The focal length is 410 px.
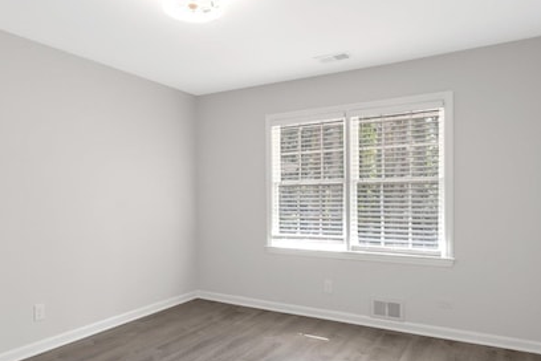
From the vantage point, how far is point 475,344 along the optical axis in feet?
12.3

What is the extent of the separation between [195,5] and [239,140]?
2.55 metres

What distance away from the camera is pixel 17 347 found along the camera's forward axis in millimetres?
3201

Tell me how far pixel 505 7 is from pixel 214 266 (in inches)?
155

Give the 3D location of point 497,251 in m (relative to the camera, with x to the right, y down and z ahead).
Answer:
(2.00, 0.64, 3.76)

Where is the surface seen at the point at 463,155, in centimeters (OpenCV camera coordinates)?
(176, -21, 395)

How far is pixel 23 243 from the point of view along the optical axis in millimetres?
3316

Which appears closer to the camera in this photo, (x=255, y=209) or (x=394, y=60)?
(x=394, y=60)

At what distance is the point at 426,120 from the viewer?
13.6ft

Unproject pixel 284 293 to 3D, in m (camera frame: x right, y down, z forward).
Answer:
(0.16, 1.34, 4.76)

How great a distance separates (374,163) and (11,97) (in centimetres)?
341

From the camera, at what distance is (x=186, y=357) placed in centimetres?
334

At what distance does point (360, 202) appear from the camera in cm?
445

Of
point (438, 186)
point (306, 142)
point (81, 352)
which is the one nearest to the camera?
point (81, 352)

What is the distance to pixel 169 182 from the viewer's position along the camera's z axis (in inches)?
196

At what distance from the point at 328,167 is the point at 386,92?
975 millimetres

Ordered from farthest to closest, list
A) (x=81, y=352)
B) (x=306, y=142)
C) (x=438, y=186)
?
(x=306, y=142) > (x=438, y=186) > (x=81, y=352)

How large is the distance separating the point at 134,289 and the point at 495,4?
13.5 ft

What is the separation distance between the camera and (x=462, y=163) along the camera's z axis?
3.95 m

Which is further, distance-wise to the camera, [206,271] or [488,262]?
[206,271]

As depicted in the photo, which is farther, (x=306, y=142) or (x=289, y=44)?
(x=306, y=142)

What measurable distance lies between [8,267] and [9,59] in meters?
1.70

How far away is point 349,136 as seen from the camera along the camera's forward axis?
452 cm
